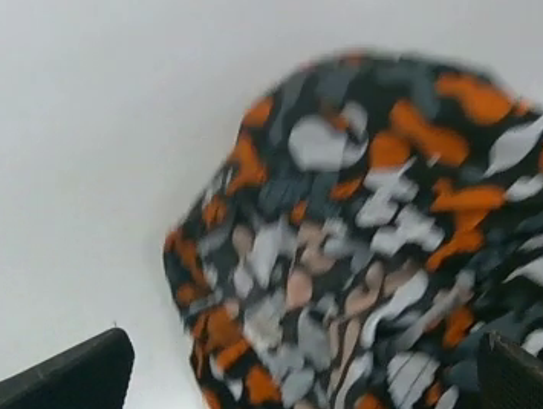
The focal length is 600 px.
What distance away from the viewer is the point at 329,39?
49.1 cm

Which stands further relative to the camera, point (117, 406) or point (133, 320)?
point (133, 320)

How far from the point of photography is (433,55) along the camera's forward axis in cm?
49.3

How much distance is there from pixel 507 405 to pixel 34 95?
1.347 ft

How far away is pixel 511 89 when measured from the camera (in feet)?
1.59

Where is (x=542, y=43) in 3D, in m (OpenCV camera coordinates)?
(0.223, -0.132, 0.508)

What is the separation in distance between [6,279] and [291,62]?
25.4 cm

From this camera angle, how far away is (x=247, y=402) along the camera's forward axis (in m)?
0.34

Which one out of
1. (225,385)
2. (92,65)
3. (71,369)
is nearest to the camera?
(71,369)

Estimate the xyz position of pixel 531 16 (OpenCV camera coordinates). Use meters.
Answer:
(0.217, -0.157, 0.519)

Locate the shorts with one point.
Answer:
[448, 313]

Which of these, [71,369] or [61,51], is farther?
[61,51]

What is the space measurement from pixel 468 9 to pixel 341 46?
0.12 metres

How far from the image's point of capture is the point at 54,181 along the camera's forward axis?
42.3 centimetres

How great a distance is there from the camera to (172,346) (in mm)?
382

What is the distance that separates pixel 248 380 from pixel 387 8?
32.6 centimetres

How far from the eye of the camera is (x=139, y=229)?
415 mm

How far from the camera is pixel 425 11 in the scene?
0.51 m
